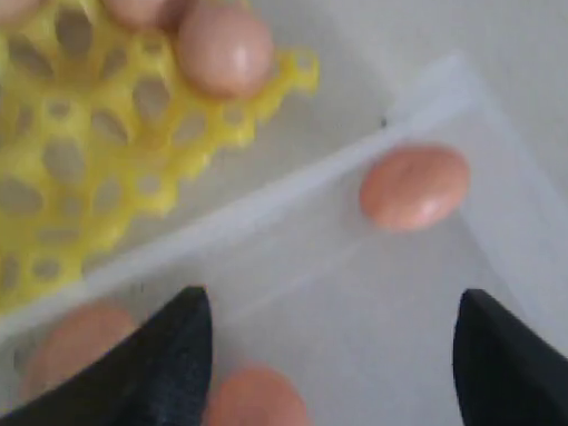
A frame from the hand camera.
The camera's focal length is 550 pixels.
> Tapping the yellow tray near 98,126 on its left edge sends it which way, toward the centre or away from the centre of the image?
toward the centre
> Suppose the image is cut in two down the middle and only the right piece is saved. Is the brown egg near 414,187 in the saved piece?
yes
